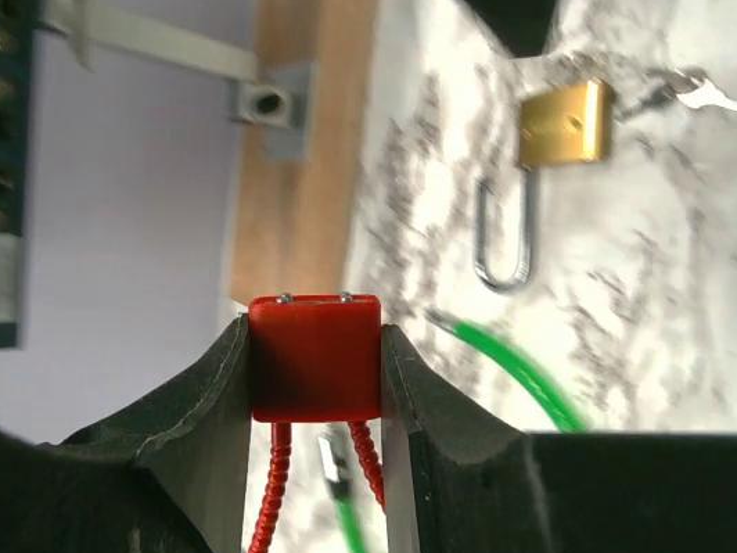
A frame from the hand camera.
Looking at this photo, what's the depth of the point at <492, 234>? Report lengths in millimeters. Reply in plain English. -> From the lens, the point at <492, 234> is about 382 mm away.
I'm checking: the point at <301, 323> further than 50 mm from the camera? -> Yes
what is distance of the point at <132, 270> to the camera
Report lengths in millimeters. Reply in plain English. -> Along the camera's viewing axis, the point at <132, 270> is 635 mm out.
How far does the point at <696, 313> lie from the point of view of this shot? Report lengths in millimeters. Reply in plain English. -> From the viewpoint of this photo, the point at <696, 313> is 283 mm away.
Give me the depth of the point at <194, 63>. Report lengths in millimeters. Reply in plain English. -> Relative to the camera, the point at <194, 63> sits at a depth of 478 mm.
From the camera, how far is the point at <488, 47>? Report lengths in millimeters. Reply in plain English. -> The point at <488, 47> has a depth from the camera of 385 mm.
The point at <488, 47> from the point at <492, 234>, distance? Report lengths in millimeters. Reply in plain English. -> The direct distance between the point at <488, 47> and the point at <492, 234> works out to 133 mm.
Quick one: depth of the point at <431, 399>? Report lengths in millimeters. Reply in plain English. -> Measured from the camera, the point at <431, 399> is 92 mm away.
